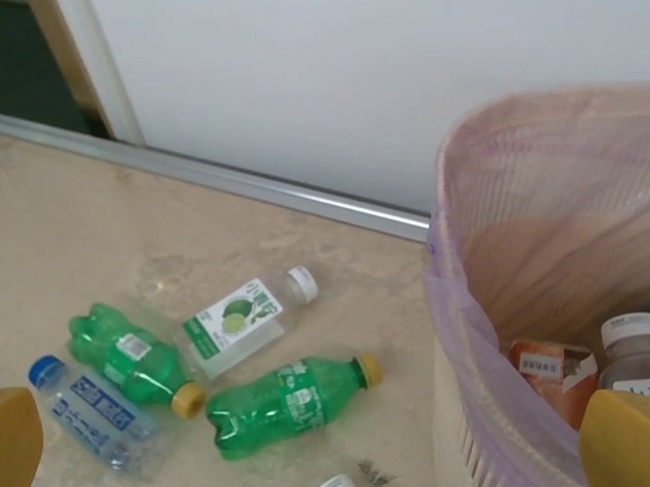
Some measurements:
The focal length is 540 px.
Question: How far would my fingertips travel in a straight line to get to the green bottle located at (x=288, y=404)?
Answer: 385 mm.

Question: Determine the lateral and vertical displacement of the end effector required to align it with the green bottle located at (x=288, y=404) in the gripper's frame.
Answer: Left: 18 mm / down: 274 mm.

